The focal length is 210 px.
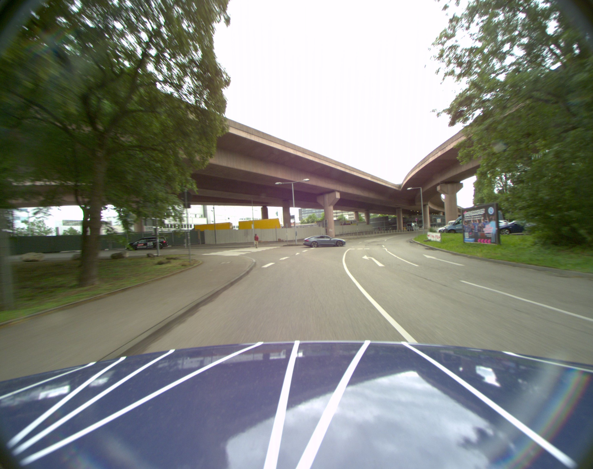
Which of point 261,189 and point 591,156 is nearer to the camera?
point 591,156

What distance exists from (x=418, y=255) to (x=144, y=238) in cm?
3611

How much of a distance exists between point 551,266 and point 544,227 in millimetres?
2843

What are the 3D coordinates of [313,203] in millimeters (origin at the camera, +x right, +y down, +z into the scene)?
(4898, -10200, 64774)

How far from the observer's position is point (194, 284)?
23.0ft

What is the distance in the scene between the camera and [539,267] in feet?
25.1

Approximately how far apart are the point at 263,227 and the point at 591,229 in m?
38.6

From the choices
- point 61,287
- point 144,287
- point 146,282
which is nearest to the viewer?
point 144,287

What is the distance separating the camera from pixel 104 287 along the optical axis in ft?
25.6

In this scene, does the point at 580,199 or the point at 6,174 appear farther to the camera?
the point at 6,174

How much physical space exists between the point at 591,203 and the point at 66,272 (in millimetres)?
24139

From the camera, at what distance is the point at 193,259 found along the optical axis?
1498 cm

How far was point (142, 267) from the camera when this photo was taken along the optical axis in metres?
11.8

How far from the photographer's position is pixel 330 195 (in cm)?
4511

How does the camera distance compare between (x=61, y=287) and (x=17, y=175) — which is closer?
(x=61, y=287)

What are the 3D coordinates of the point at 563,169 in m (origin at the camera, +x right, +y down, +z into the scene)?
(11.78, -2.98, 9.24)

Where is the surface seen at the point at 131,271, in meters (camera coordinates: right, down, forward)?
(-8.77, 1.81, 10.99)

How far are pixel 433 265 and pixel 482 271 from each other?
70.7 inches

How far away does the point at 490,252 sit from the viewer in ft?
35.1

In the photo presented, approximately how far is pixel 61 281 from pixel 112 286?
416 cm

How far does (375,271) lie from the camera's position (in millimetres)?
8314

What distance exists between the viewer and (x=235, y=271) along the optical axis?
9.15 metres

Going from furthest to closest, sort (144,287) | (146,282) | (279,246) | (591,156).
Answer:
(279,246) → (591,156) → (146,282) → (144,287)
